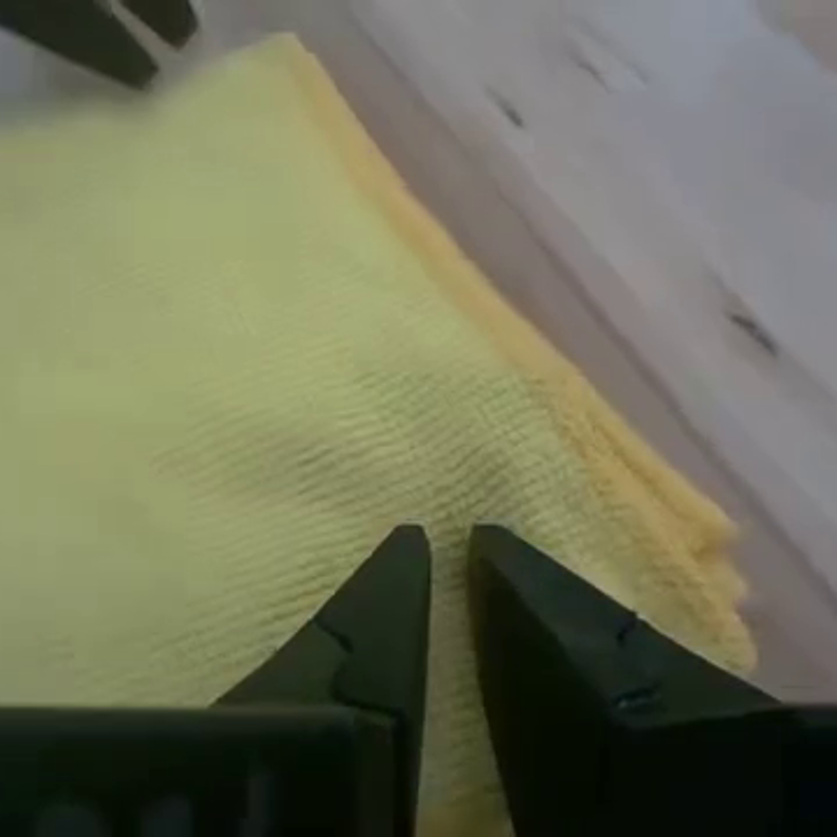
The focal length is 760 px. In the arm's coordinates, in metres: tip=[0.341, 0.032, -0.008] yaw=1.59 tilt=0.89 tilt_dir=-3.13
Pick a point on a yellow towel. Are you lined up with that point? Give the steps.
Yellow towel: pixel (70, 361)
Going straight down, the gripper lands at: (441, 578)
Offset right in the picture ≈ -0.063 m
Offset up in the picture ≈ 0.038 m
Picture right, in the arm's axes = (cos(yaw), sin(yaw)) = (cos(1.59), sin(1.59)) = (-0.019, 1.000)
Picture up, in the arm's axes = (-sin(yaw), cos(yaw)) = (-1.000, -0.019)
Move = offset right * picture right + offset up * picture up = -0.063 * (-0.019, 1.000) + 0.038 * (-1.000, -0.019) = (-0.037, -0.064) m
Goal = tip + move = (0.341, 0.032) + (-0.037, -0.064) = (0.304, -0.032) m
Length of the move = sqrt((-0.037)^2 + (-0.064)^2) = 0.074 m
Lined up (within 0.02 m)? 0.074 >= 0.02, so no
